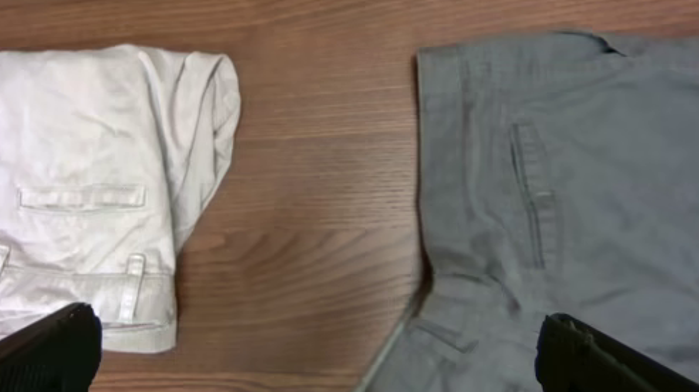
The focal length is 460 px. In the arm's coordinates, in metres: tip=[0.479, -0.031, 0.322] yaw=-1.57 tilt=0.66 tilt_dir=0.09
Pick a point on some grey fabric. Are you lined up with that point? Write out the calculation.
Grey fabric: at (598, 135)
Where the gripper would land if it went straight down: (344, 276)
Offset right in the image ≈ 0.233 m
Offset up in the image ≈ 0.128 m
Image right, in the arm's axes = (cos(yaw), sin(yaw)) = (cos(-1.57), sin(-1.57)) = (0.001, -1.000)
Image up, in the arm's axes = (-sin(yaw), cos(yaw)) = (1.000, 0.001)
Move = offset right · image right + offset up · image up = 0.233 · (0.001, -1.000) + 0.128 · (1.000, 0.001) = (0.128, -0.233) m
New position = tip + move = (0.479, -0.031) + (0.128, -0.233) = (0.607, -0.264) m
Distance to move = √(0.128² + (-0.233)²) = 0.266 m
Lined up (within 0.02 m)? 0.266 ≥ 0.02, so no
